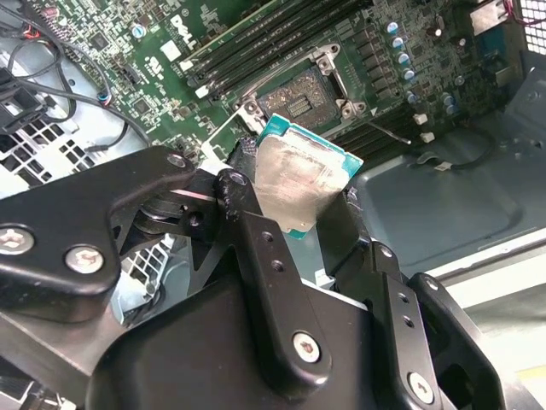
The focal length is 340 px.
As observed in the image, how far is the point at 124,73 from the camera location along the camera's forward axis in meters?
0.285

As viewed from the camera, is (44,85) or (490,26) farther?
(44,85)

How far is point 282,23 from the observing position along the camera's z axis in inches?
10.24

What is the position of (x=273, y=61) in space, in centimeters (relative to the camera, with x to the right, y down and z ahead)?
(0.2, -11.6, 27.5)

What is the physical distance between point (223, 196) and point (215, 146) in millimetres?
229

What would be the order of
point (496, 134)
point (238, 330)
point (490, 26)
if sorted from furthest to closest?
point (496, 134) → point (490, 26) → point (238, 330)

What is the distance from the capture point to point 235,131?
1.032ft

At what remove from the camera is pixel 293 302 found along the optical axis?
2.80 inches

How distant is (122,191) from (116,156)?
29.2 centimetres

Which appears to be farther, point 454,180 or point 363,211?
point 363,211

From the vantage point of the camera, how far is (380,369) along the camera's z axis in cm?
7.2

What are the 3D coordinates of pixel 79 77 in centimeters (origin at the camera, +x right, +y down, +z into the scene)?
(-17.1, -11.2, 29.9)

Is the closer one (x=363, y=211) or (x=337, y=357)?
(x=337, y=357)

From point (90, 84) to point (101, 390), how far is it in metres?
0.318

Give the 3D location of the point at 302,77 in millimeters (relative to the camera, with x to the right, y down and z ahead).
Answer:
(26, -105, 282)

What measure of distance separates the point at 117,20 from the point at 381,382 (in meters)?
0.301

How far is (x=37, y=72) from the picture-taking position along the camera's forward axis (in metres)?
0.284

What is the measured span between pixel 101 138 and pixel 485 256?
336 millimetres

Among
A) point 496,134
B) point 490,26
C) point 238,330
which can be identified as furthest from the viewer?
point 496,134

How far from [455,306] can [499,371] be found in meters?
0.024

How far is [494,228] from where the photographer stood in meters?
0.215

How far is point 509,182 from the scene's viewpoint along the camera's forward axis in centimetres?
23.6

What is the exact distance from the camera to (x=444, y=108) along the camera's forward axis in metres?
0.297
